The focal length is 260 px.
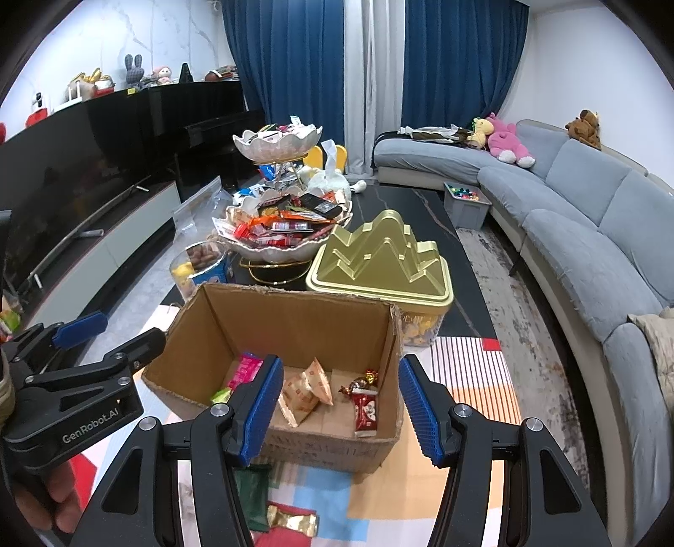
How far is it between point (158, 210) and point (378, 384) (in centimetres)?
159.9

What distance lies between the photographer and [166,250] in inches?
56.26

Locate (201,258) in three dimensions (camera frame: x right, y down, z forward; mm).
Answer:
(-233, -53, 389)

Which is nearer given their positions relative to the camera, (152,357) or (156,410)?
(152,357)

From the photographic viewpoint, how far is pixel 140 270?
4.040ft

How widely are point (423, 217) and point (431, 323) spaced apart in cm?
48.9

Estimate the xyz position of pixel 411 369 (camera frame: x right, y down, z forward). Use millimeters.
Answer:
(31, 35, 108)

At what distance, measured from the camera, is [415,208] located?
80.2 cm

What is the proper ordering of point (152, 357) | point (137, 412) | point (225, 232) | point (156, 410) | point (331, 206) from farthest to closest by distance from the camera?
point (331, 206)
point (225, 232)
point (156, 410)
point (152, 357)
point (137, 412)

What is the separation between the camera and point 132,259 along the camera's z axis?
1.102 m

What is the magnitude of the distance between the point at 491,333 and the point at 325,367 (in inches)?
12.04

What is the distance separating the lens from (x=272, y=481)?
245 millimetres

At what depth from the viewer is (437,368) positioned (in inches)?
14.55

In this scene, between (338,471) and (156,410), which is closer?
(338,471)

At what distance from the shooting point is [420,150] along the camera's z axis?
1.560m

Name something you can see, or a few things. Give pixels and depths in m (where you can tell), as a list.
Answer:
- gold wrapper [292, 522]
- tan packets [311, 383]: 0.305 m
- box [294, 319]: 0.299 m

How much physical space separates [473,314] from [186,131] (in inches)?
67.76

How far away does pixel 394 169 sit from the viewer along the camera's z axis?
1656 millimetres
